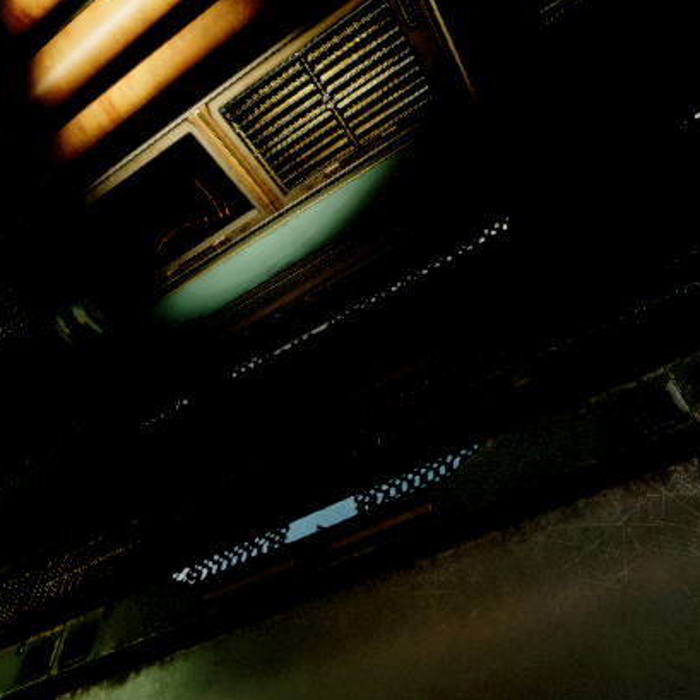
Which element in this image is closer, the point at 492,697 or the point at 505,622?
the point at 492,697

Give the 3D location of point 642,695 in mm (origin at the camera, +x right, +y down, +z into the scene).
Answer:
(898, 1060, 1481)

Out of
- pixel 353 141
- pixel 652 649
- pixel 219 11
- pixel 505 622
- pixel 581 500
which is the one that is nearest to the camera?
pixel 652 649

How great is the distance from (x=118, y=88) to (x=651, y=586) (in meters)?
4.23

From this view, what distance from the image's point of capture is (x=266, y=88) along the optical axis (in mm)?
3894

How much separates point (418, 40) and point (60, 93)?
2.34 meters

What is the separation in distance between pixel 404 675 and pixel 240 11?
380 centimetres

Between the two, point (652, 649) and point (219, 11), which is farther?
point (219, 11)

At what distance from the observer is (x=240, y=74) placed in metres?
3.88

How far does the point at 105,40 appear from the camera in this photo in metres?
3.79

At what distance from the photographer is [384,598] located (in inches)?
88.2

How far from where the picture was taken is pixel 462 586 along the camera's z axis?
206 cm

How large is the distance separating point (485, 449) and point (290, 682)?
1.31 metres

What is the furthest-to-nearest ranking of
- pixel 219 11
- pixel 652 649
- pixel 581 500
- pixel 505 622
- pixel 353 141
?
pixel 353 141, pixel 219 11, pixel 581 500, pixel 505 622, pixel 652 649

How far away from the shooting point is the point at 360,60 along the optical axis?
3903 millimetres

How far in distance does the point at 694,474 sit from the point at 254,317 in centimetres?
282

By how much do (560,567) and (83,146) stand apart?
4089 mm

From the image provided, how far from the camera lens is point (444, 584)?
2.12m

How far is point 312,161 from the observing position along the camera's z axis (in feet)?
13.8

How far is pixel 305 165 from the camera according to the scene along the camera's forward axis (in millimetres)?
4216

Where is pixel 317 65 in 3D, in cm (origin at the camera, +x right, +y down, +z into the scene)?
(-17, -181, 380)

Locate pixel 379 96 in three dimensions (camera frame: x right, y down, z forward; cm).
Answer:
(24, -174, 404)

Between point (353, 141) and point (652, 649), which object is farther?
point (353, 141)
